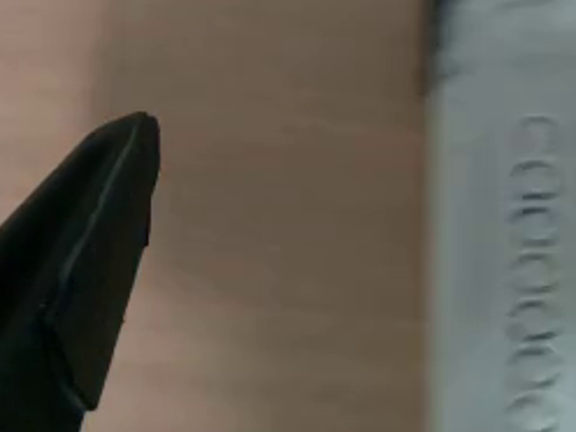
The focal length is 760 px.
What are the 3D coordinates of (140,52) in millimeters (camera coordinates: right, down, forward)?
(-34, -39, 182)

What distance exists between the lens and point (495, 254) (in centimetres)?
15.3

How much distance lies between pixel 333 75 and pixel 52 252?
0.310 ft

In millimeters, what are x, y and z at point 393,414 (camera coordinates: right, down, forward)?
(23, 43, 166)

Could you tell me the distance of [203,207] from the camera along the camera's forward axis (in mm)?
176

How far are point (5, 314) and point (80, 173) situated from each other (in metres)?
0.025

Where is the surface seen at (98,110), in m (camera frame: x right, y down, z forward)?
(-0.044, -0.025, 0.182)

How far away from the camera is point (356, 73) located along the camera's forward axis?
0.574 ft

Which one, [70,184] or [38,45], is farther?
[38,45]

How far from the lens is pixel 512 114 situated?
154mm

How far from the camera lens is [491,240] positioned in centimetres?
15.4

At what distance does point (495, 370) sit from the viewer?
15.2 cm

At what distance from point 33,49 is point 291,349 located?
0.093 meters

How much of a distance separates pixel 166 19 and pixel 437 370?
10.2 centimetres

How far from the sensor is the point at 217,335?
173 millimetres

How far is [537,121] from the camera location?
0.153 m

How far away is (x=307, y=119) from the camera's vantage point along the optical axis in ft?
0.576

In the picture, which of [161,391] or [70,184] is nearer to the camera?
[70,184]

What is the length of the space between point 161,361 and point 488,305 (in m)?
0.073

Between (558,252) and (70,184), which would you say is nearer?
(70,184)
